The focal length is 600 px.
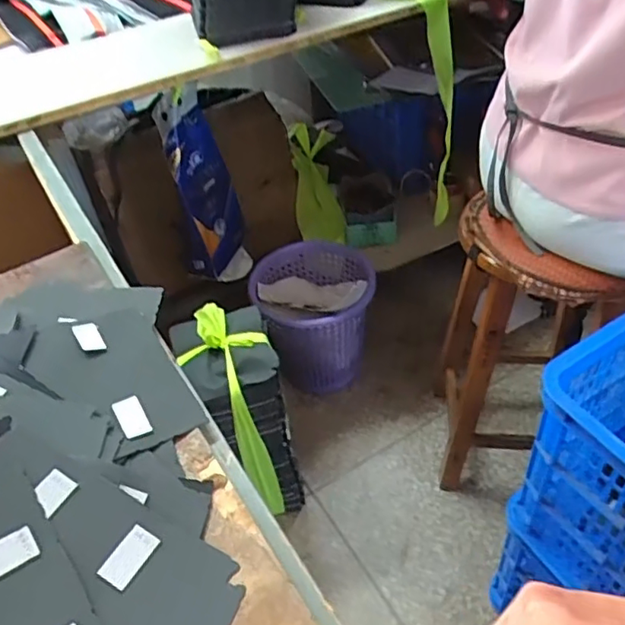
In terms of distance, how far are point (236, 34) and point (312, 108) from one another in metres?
1.554

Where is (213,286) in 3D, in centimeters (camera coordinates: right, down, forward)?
(-25.1, -6.6, 151.2)

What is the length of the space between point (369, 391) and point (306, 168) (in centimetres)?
85.9

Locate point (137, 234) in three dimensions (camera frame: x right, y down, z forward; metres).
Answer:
(-0.521, -0.232, 1.778)

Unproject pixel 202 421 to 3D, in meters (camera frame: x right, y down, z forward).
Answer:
(-0.089, 0.089, 0.486)

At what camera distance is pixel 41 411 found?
459mm

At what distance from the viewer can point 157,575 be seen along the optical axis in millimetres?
384

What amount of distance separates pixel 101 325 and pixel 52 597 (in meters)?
0.261

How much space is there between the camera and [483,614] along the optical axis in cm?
107.7

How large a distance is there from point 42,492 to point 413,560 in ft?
3.039

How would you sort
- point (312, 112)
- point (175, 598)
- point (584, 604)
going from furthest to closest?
1. point (312, 112)
2. point (175, 598)
3. point (584, 604)

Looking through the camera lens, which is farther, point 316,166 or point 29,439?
point 316,166

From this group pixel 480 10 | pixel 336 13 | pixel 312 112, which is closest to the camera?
pixel 336 13

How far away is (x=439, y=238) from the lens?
1507 millimetres

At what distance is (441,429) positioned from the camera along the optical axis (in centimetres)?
137.1

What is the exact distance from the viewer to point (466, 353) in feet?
4.297

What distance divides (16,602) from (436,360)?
123.6cm

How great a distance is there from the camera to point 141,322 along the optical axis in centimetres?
57.8

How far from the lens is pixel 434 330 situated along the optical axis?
59.53 inches

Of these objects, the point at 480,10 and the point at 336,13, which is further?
the point at 480,10

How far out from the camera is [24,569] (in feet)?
1.214

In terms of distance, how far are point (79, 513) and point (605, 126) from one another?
65.2 cm

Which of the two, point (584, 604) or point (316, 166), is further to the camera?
point (316, 166)
